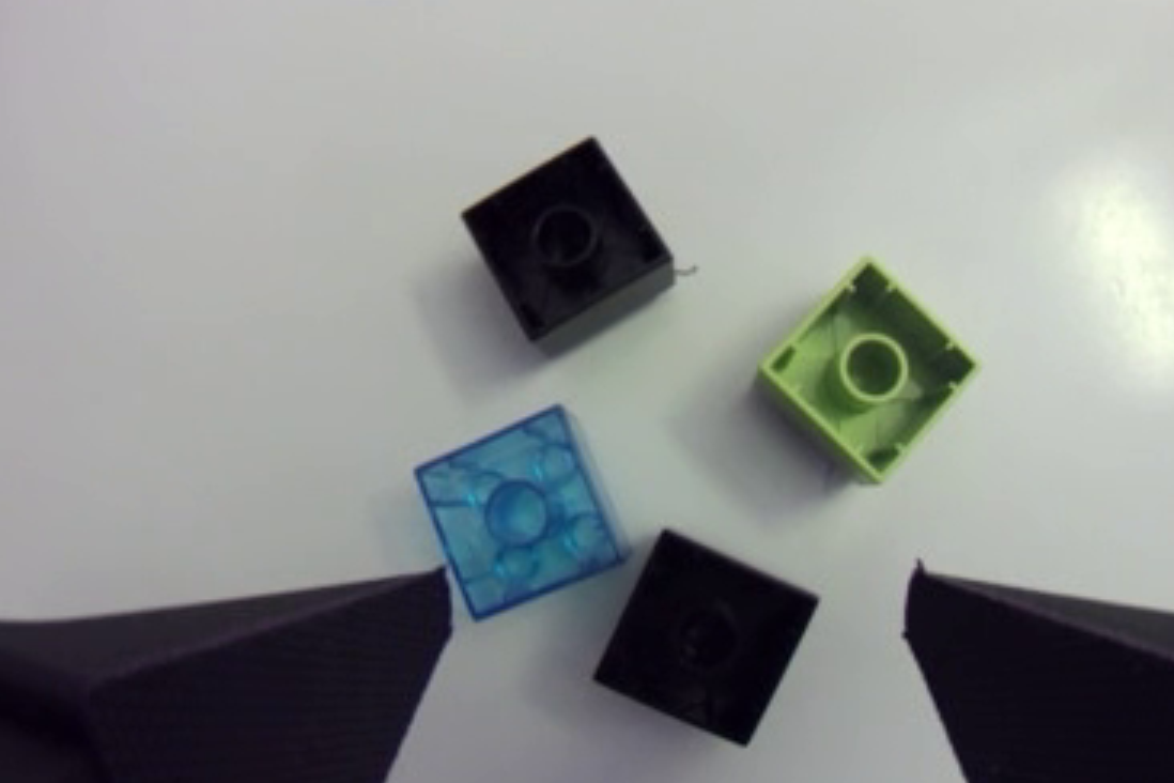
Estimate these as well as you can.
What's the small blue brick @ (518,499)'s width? 3.1 cm.
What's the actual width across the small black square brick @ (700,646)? 3.2 cm.
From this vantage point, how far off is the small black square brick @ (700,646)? 12.9 cm.
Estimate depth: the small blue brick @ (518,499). 13.2 cm.
